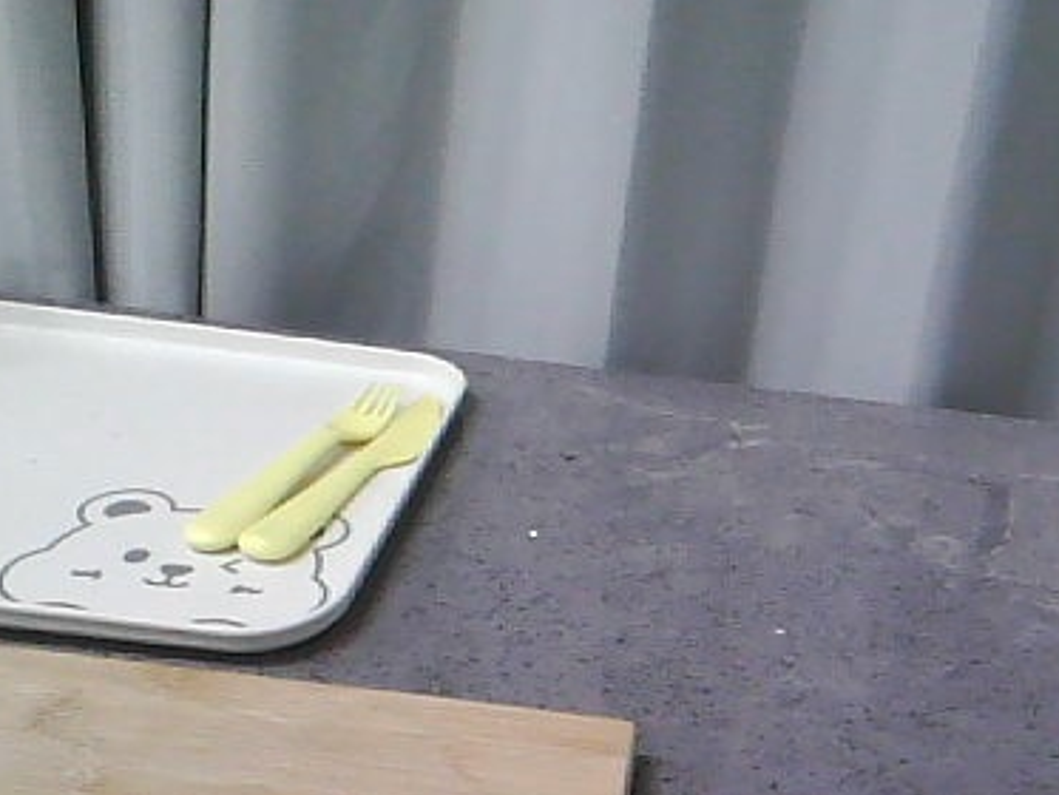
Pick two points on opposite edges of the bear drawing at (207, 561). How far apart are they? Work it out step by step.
Actual span ≈ 10.2 cm
Endpoints: (48, 542), (318, 575)
Span in pixels = √((318 − 48)² + (575 − 542)²) = 272 px
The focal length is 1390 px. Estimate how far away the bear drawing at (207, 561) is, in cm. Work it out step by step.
Depth = focal length × actual span ÷ span in pixels = 1390 × 10.2 ÷ 272 = 52.1 cm
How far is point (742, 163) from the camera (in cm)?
72.9
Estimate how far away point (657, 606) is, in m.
0.548
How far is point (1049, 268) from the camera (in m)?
0.749
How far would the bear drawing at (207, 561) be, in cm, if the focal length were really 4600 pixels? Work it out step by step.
Depth = focal length × actual span ÷ span in pixels = 4600 × 10.2 ÷ 272 = 172.5 cm
